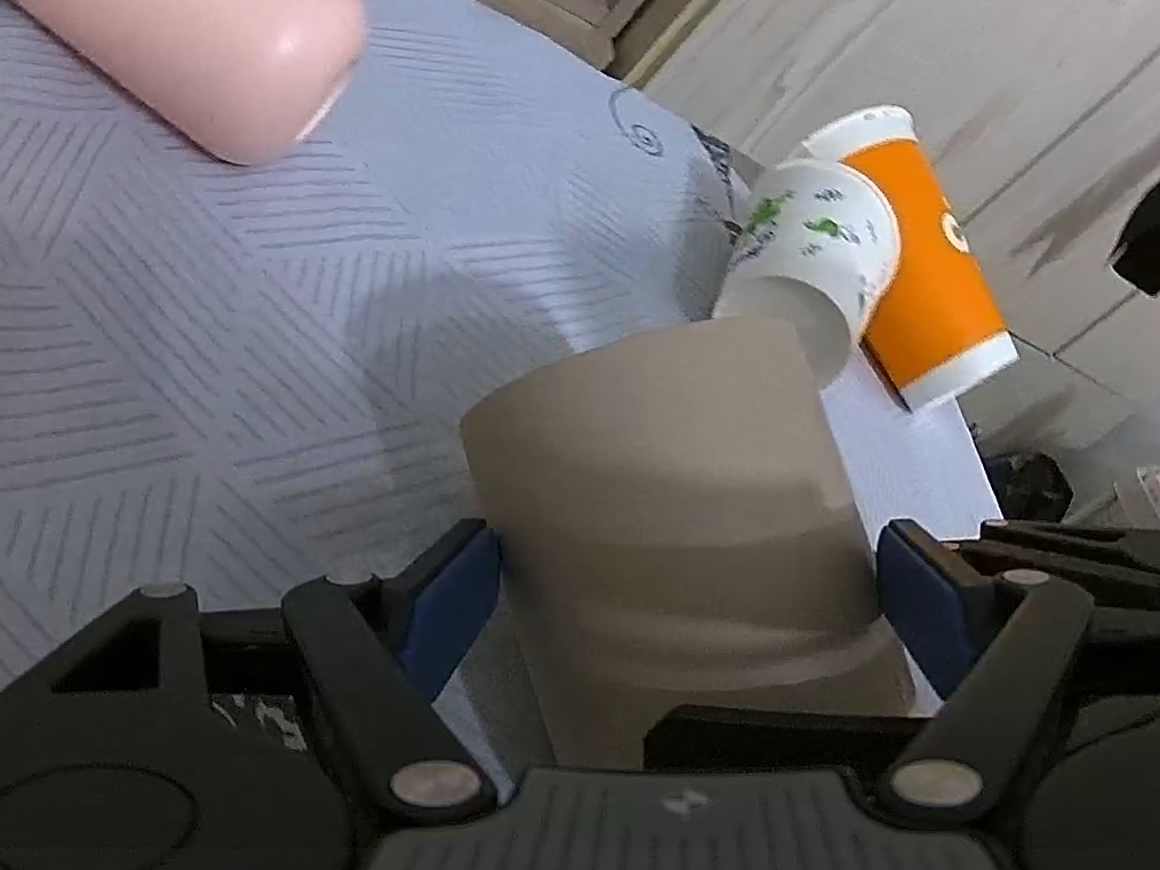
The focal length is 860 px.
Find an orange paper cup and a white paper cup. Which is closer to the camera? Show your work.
Orange paper cup: at (940, 336), depth: about 37.9 cm
White paper cup: at (813, 263), depth: about 30.2 cm
Compare the depths: 30.2 < 37.9
Closer: white paper cup
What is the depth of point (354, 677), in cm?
7.6
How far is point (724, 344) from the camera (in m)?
0.145
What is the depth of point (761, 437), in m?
0.141
